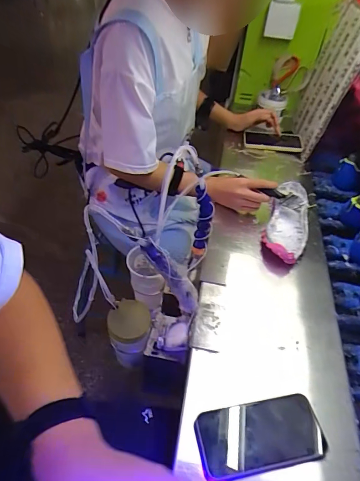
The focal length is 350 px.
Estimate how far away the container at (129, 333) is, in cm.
63.5
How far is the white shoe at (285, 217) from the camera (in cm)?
72.0
